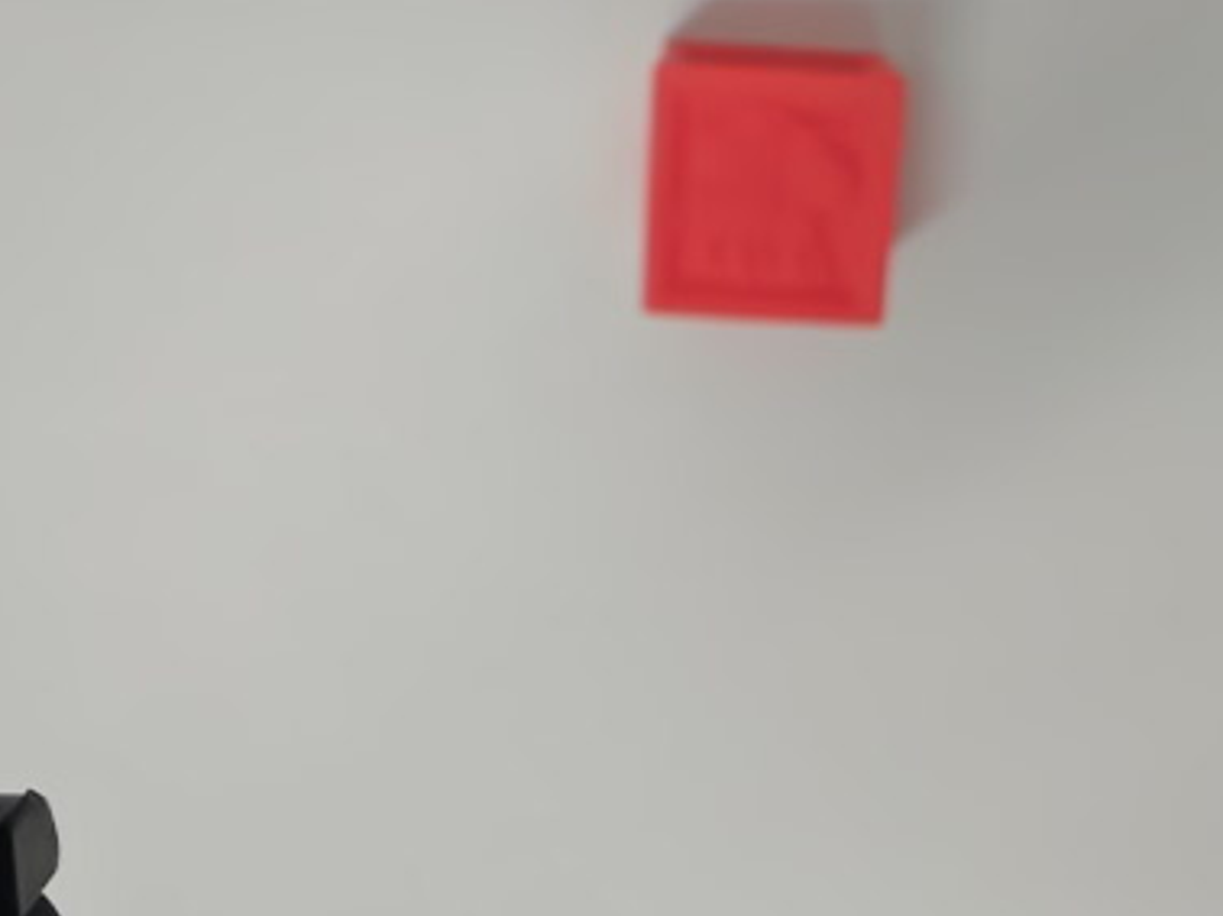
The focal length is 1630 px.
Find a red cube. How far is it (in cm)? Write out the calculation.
Position in the image: (774, 147)
Opposite edges: (651, 176), (896, 193)
Size in the image = √((896 − 651)² + (193 − 176)²) = 246 px
Physical size ≈ 5.3 cm
Depth = focal length × physical size / size in the image = 1630 × 5.3 / 246 = 35.1 cm
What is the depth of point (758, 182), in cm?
35.5
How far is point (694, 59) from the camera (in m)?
0.366
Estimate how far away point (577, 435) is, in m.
0.425
